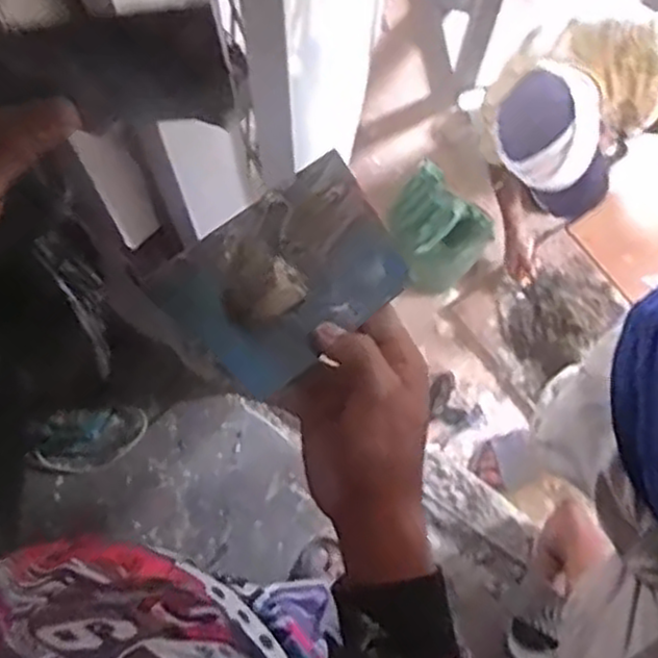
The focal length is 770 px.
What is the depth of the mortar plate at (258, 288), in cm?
45.7
